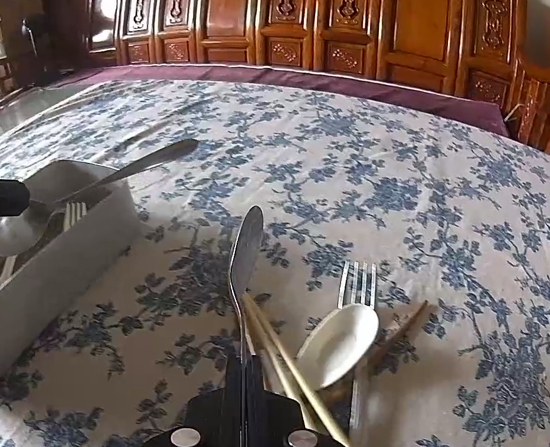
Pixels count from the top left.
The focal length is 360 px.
Looking at the blue floral tablecloth @ 422,186 and the tray @ 32,292, the camera sits closer to the tray.
Looking at the metal fork @ 360,286 and the white ceramic spoon @ 342,339, the camera sits closer to the white ceramic spoon.
Looking at pixel 341,225 and the metal spoon @ 12,233, the camera sits closer to the metal spoon @ 12,233.
Looking at pixel 165,12 and pixel 394,287, the camera sits closer to pixel 394,287.
Looking at pixel 105,420 and pixel 466,323, the camera sits closer to pixel 105,420.
